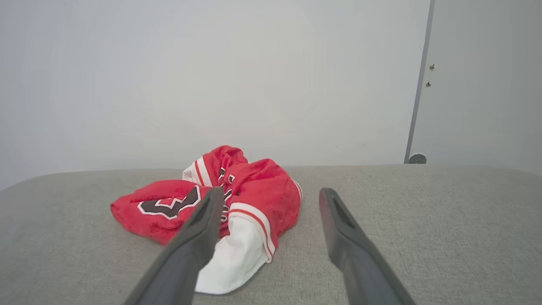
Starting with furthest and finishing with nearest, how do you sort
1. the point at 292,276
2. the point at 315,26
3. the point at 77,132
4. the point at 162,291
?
the point at 77,132
the point at 315,26
the point at 292,276
the point at 162,291

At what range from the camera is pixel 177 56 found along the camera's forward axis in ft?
1.838

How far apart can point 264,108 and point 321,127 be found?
14.6 centimetres

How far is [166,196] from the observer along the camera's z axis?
28.9cm

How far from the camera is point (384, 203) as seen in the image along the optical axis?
31.5cm

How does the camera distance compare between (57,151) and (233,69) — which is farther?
(57,151)

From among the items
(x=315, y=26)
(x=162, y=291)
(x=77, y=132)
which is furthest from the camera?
(x=77, y=132)

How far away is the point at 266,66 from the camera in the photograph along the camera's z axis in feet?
1.791

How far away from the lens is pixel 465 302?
19.6 centimetres

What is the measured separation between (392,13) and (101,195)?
0.641m

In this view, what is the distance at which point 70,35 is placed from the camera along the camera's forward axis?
566 millimetres

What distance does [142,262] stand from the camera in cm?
26.6

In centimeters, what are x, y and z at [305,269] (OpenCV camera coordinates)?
(3.4, 11.4, 23.7)

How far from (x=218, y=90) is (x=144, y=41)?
0.657 feet

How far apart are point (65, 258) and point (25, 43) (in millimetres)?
629

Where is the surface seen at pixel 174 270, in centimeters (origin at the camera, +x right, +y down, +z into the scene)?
(-2.8, 3.4, 6.9)

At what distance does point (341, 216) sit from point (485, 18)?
65.5cm

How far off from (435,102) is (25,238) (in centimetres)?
82.9

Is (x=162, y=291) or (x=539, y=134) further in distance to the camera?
(x=539, y=134)

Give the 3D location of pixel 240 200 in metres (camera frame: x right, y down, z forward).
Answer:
(-0.031, 0.049, 0.249)

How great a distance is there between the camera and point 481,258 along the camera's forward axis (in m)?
0.229

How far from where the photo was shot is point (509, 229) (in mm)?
259
